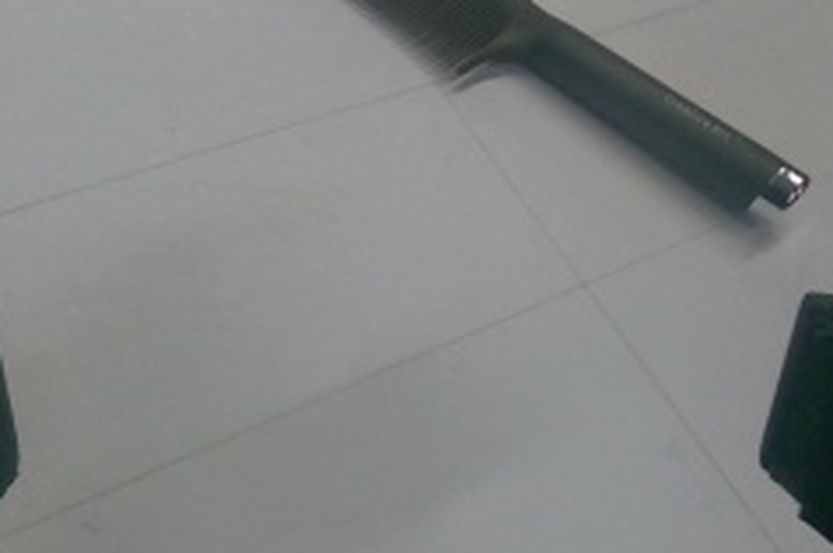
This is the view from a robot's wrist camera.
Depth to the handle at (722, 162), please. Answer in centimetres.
Approximately 24.1 centimetres.
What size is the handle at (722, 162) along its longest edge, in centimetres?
Approximately 10.2 centimetres.
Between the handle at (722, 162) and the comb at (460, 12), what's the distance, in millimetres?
Approximately 108 millimetres.
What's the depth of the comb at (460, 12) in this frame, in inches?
Approximately 10.9 inches.
